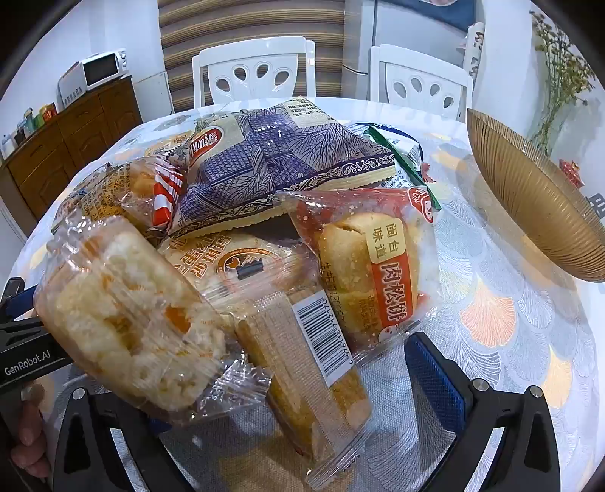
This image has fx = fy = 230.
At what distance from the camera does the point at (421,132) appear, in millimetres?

Around 313 millimetres.

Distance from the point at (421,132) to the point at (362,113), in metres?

Around 0.112 metres.

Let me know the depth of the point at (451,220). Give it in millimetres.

Around 164 millimetres.

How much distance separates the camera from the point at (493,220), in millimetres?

Around 169 millimetres.

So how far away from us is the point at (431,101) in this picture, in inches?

Around 18.5 inches.

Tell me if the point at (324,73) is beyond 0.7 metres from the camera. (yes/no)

Yes.

